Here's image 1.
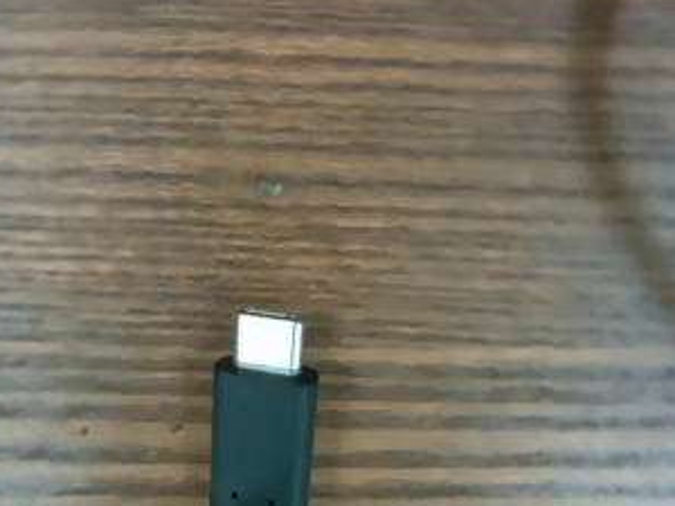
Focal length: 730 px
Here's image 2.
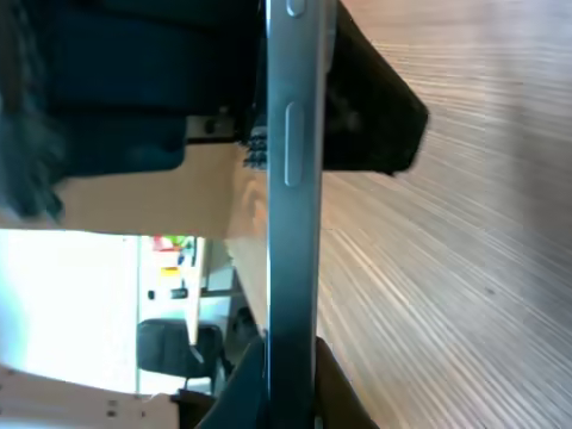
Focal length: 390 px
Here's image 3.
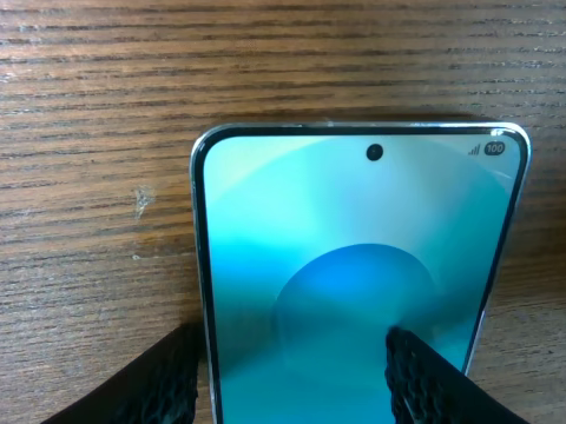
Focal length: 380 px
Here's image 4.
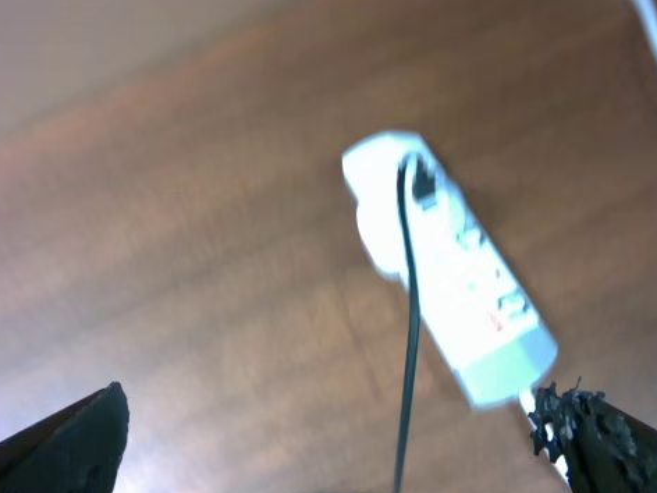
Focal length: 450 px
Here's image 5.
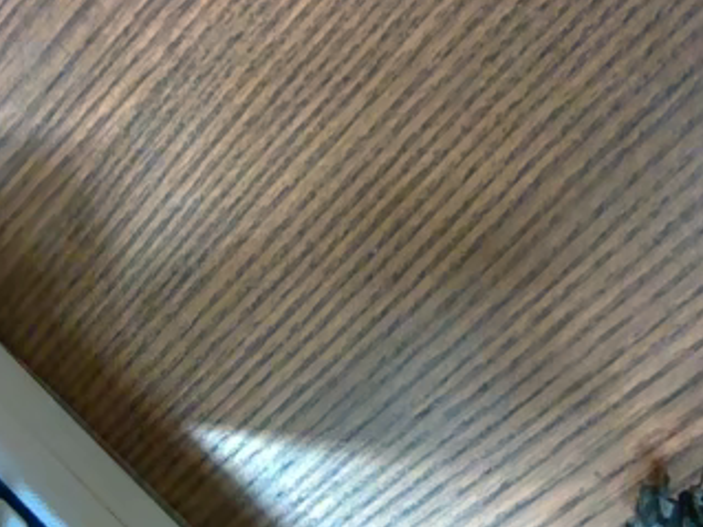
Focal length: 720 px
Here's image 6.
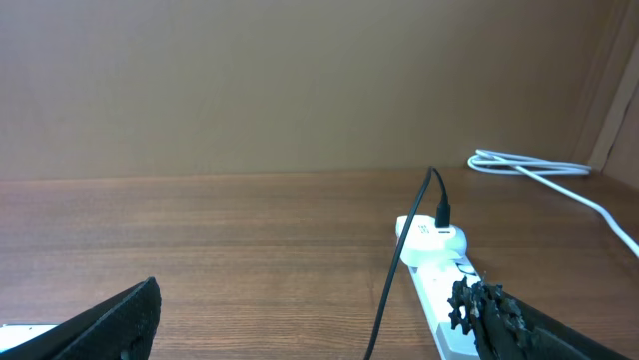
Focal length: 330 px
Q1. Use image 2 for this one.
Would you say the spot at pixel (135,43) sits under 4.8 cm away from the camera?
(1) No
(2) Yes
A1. 1

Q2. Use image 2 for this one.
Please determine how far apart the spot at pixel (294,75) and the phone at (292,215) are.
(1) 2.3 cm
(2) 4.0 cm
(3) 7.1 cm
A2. 1

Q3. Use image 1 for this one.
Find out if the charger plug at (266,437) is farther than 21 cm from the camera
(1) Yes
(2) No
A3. 2

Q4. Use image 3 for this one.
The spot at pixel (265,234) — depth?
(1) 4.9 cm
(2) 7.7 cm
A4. 2

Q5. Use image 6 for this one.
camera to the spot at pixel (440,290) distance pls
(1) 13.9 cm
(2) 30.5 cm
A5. 2

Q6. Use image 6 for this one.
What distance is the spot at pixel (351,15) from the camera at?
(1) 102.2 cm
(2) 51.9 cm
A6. 2

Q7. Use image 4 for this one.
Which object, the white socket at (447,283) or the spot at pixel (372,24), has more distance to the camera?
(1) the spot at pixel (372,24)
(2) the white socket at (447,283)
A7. 1

